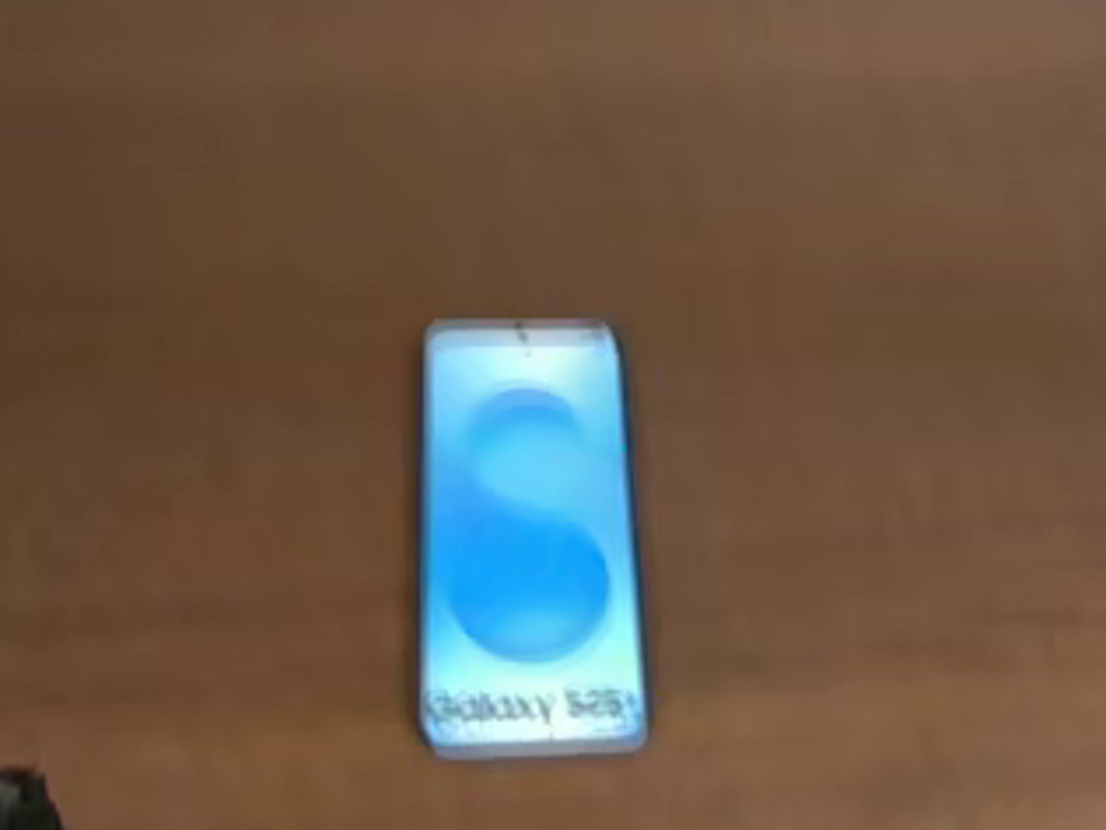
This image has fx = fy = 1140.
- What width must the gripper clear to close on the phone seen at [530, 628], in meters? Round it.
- About 0.07 meters.
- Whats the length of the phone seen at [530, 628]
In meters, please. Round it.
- About 0.16 meters.
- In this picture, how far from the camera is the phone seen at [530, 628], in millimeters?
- About 380 millimeters.
